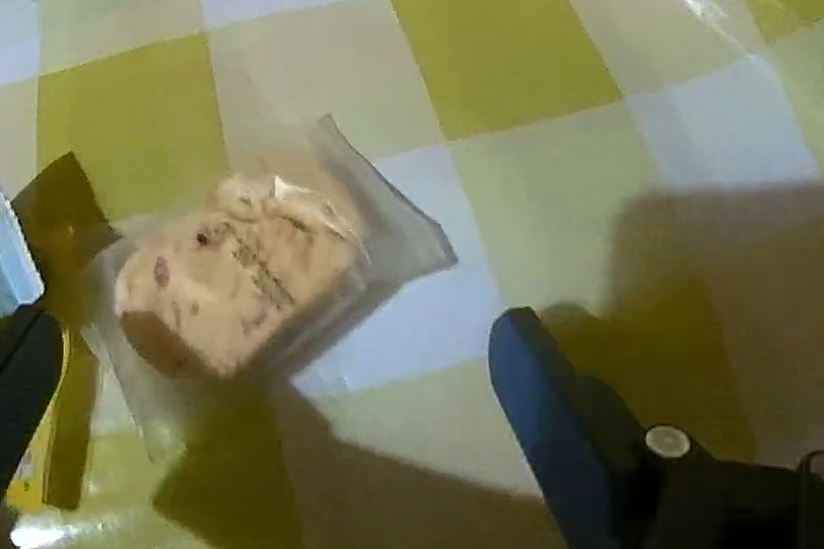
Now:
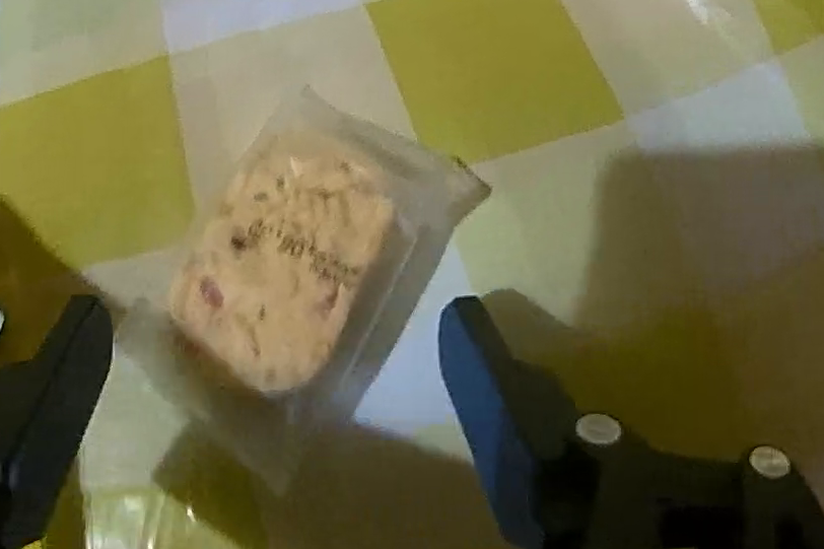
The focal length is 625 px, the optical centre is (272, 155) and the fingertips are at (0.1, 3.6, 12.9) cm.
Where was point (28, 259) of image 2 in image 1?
[77, 213]
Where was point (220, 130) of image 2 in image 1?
[254, 100]
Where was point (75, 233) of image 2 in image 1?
[117, 190]
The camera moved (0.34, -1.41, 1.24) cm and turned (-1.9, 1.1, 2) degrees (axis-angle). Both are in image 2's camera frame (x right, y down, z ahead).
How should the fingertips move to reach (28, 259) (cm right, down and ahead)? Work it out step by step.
Same point in image 1: (77, 213)
Lens distortion: large, but it has little effect on this depth
Without the rotation = (77, 213) rotated by (1.9, -1.1, -2) degrees = (66, 199)
Parallax in y = 199 - 259 = -60 px
Pixels from centre = 199 - 155 = 44 px
Depth = (focal length * move down - pixels from centre * move ahead) / parallax = (625 * (-1.41) - 44 * 1.24) / (-60) = (-881.25 - 54.56) / (-60) = -935.81 / (-60) = 15.6 cm
Right of the camera ≈ -6.5 cm
Down from the camera ≈ 2.8 cm
From the fingertips = (right, down, depth) - fingertips = (-6.5, 2.8, 15.6) - (0.1, 3.6, 12.9) = (-6.6, -0.8, 2.7) cm
Between the fingers? no
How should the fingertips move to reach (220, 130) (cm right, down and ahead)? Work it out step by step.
Same point in image 1: (254, 100)
Lens distortion: small
Without the rotation = (254, 100) rotated by (1.9, -1.1, -2) degrees = (240, 80)
Parallax in y = 80 - 130 = -50 px
Pixels from centre = 80 - 155 = -75 px
Depth = (focal length * move down - pixels from centre * move ahead) / parallax = (625 * (-1.41) - (-75) * 1.24) / (-50) = (-881.25 - (-93)) / (-50) = -788.25 / (-50) = 15.8 cm
Right of the camera = (x - centre x) * depth / focal length = (220 - 272) * 15.8 / 625 = -1.3 cm
Down from the camera = (y - centre y) * depth / focal length = (130 - 155) * 15.8 / 625 = -0.6 cm
From the fingertips = (right, down, depth) - fingertips = (-1.3, -0.6, 15.8) - (0.1, 3.6, 12.9) = (-1.4, -4.2, 2.9) cm
Between the fingers? no
